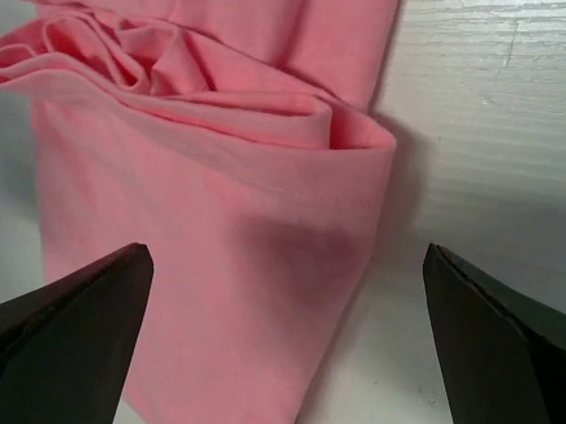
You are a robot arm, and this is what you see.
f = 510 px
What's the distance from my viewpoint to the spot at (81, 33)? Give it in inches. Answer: 8.3 inches
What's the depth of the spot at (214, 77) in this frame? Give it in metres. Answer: 0.180 metres
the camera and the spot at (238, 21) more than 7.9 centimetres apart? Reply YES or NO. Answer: YES
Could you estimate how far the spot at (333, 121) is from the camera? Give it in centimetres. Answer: 16.0 centimetres
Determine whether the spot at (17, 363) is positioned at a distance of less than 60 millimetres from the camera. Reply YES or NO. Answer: NO
